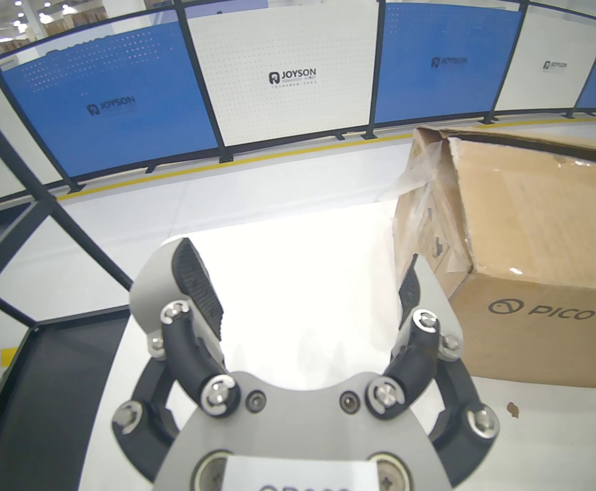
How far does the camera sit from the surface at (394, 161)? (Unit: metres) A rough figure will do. 1.93
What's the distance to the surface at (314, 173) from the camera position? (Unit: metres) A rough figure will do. 1.89
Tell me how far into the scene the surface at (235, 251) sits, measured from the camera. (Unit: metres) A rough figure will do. 0.38
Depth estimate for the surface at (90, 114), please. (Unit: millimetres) 1669
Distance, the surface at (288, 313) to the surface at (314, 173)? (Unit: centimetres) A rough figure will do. 175
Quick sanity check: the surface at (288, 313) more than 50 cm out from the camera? No.
